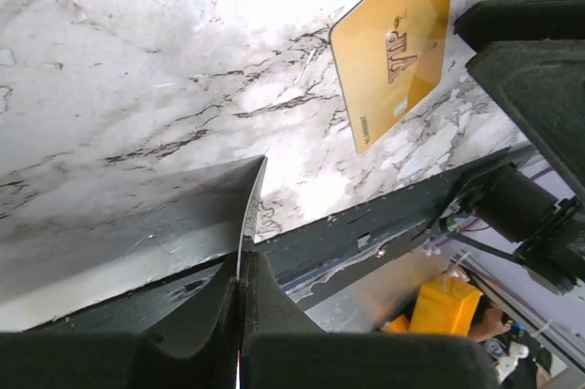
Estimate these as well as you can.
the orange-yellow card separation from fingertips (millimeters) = 95
